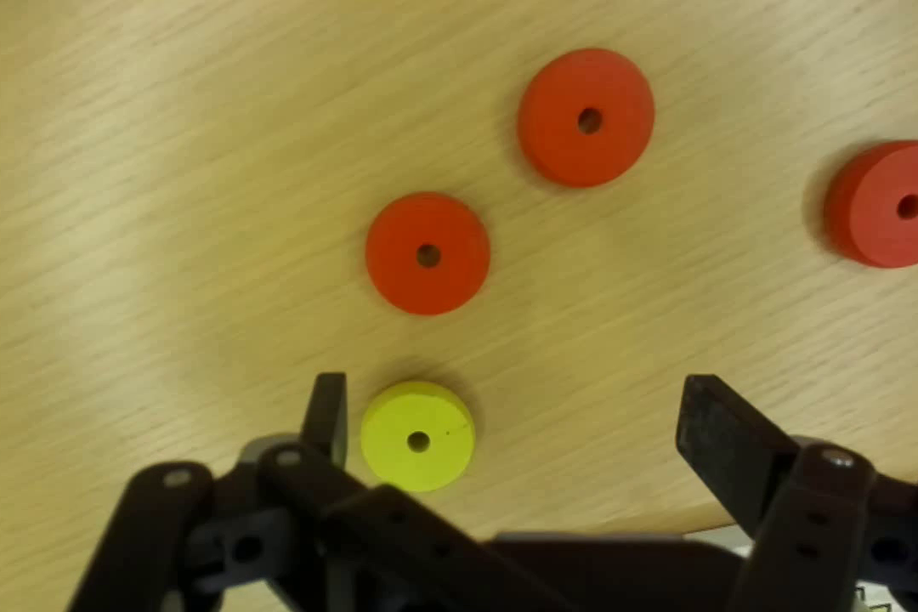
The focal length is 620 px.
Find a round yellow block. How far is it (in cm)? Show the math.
Location: (419, 464)
Edge pixels: (359, 436), (475, 436)
Apparent size = 475 - 359 = 116 px
True size: about 3.6 cm
Depth = focal length * true size / apparent size = 620 * 3.6 / 116 = 19.2 cm
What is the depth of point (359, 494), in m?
0.098
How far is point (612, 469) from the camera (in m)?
0.213
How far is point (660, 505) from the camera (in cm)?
21.7
